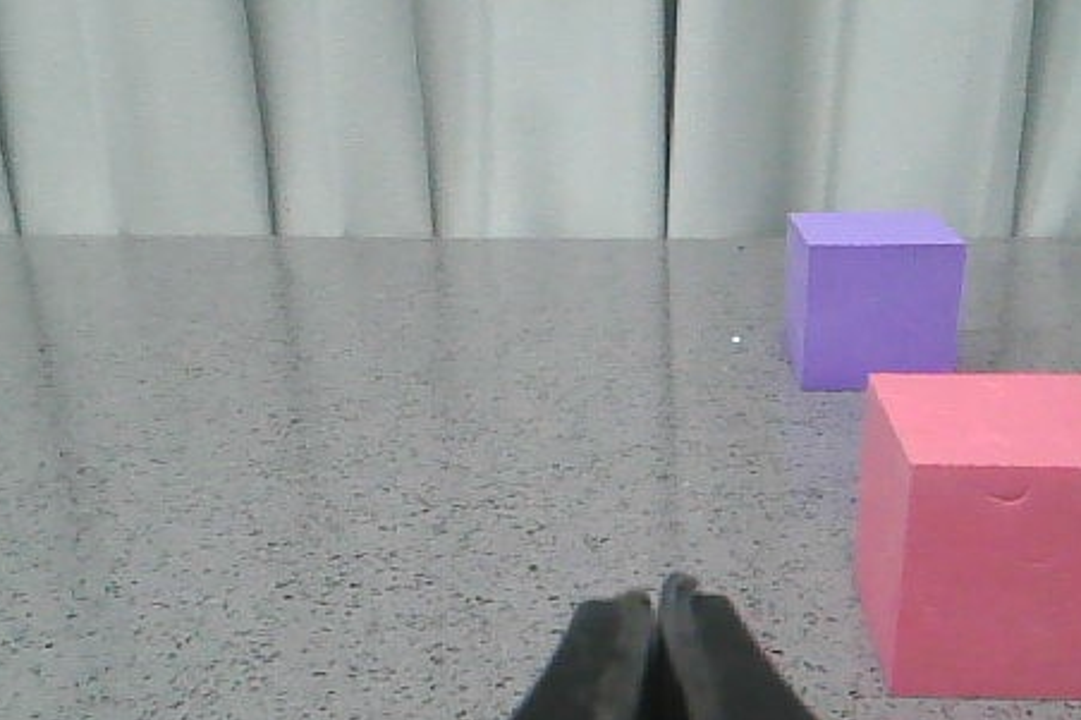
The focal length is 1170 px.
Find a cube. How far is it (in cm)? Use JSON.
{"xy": [1020, 498], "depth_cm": 25.7}
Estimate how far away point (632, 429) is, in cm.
43.5
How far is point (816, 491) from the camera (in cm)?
38.2
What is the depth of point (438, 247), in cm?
70.7
